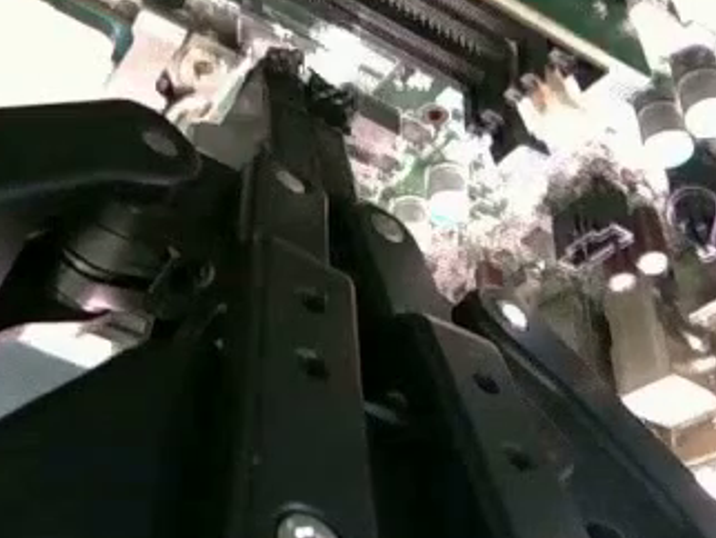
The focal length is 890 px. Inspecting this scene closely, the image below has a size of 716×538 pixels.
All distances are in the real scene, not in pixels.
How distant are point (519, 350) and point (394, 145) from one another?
0.07 meters

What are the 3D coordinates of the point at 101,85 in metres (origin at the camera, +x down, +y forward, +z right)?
(-0.034, 0.159, -0.048)

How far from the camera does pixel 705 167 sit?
0.17 m

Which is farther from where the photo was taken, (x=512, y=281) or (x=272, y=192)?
(x=512, y=281)

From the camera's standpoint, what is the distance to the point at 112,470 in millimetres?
70

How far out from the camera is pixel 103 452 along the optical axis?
0.07 m

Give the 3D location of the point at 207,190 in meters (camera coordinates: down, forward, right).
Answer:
(-0.011, 0.118, -0.020)

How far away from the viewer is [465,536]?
80 mm

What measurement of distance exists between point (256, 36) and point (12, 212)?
0.245 ft

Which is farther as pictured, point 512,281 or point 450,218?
point 512,281

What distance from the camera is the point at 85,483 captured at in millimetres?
68

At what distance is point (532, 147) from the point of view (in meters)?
0.15

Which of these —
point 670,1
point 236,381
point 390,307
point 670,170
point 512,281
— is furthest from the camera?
point 512,281

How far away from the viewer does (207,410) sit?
0.08 meters

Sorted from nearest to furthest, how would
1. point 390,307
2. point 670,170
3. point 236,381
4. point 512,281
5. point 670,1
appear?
point 236,381
point 390,307
point 670,1
point 670,170
point 512,281

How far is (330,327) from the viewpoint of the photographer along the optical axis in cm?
9.1

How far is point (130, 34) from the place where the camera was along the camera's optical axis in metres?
0.15

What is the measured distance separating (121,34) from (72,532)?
0.11m

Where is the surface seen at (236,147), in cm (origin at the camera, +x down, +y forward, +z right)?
(-1.9, 13.4, -1.9)

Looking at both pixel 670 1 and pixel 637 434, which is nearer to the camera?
pixel 637 434

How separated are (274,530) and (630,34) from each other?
91mm

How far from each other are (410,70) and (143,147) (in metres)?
0.07
